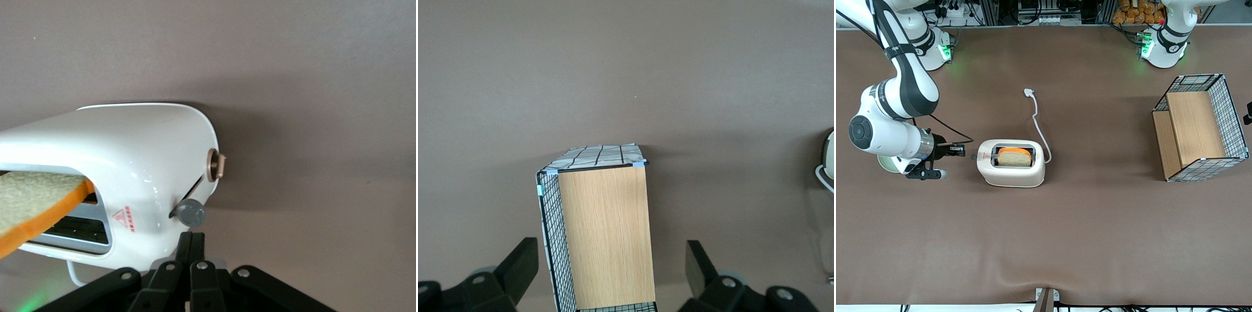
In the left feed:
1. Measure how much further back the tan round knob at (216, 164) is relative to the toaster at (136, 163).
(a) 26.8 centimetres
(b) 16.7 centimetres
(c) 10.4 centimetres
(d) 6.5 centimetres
c
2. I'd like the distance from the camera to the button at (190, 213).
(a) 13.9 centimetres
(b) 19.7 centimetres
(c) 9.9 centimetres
b
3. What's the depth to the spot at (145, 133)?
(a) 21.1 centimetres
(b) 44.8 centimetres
a
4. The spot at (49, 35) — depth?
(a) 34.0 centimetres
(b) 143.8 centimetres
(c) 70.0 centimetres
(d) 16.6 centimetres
a
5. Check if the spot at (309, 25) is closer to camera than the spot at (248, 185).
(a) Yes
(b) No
a
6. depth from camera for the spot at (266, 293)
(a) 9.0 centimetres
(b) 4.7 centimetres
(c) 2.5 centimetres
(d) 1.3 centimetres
a
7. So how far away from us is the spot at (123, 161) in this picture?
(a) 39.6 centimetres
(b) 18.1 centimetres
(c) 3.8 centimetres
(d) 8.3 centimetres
b
